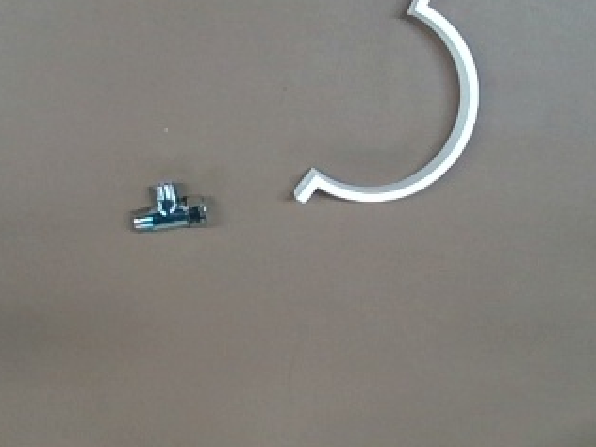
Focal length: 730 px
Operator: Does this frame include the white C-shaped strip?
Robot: yes
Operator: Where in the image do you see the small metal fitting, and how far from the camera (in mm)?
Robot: <166, 208>, 574 millimetres
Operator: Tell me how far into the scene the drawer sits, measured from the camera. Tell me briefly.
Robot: I can't spot any drawer.
